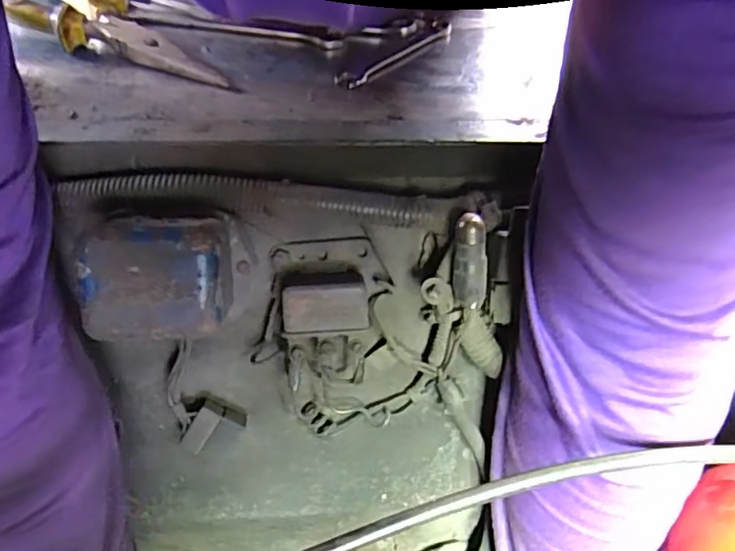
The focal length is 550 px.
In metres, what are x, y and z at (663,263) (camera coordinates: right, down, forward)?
(0.111, -0.005, 0.207)

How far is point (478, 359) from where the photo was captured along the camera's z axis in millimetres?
330

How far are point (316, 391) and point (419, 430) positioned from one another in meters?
0.073

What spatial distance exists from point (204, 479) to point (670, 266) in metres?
0.291

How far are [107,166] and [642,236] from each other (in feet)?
0.875

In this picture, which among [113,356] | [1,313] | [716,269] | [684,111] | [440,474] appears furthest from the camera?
[440,474]

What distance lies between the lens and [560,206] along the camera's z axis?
0.750 ft

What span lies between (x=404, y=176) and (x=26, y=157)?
0.626 ft

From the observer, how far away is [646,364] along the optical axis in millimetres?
233

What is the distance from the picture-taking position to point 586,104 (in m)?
0.206

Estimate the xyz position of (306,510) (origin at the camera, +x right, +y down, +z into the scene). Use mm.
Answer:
(-39, 151, 356)

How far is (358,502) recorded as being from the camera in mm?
359

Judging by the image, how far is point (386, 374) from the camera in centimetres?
35.1

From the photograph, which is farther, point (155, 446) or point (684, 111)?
point (155, 446)

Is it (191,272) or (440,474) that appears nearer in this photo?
(191,272)

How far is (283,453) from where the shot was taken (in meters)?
0.353

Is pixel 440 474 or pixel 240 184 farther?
pixel 440 474

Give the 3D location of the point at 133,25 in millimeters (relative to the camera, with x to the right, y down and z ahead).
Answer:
(-151, -161, 357)

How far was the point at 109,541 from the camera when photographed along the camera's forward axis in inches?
11.20

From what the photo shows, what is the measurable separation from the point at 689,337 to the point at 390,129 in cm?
18.6

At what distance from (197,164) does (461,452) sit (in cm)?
24.3

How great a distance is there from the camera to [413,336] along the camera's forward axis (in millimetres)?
348

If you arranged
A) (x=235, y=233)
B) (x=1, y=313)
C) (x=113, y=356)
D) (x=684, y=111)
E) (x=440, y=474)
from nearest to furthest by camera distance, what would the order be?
(x=684, y=111)
(x=1, y=313)
(x=235, y=233)
(x=113, y=356)
(x=440, y=474)
